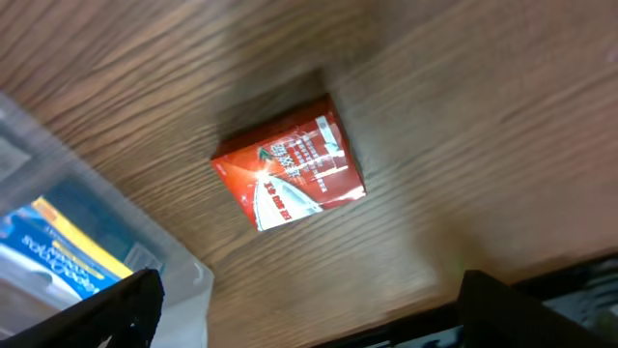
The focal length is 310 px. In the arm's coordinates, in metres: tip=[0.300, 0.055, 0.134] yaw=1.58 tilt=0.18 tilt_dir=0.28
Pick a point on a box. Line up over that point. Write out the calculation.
Box: pixel (284, 165)
Going straight down, the gripper lands at: (297, 118)
Error right in the picture ~ -0.010 m
Error up in the picture ~ -0.030 m
Picture right, in the arm's axes = (cos(yaw), sin(yaw)) = (cos(1.58), sin(1.58)) = (-0.009, 1.000)
Picture up, in the arm's axes = (-sin(yaw), cos(yaw)) = (-1.000, -0.009)
Move = error right * picture right + error up * picture up = -0.010 * (-0.009, 1.000) + (-0.030) * (-1.000, -0.009) = (0.030, -0.010) m
Goal = tip + move = (0.300, 0.055) + (0.030, -0.010) = (0.330, 0.045) m
Distance to move = sqrt(0.030**2 + (-0.010)**2) = 0.032 m
Lined up before moving (within 0.02 m)? 0.032 >= 0.02, so no
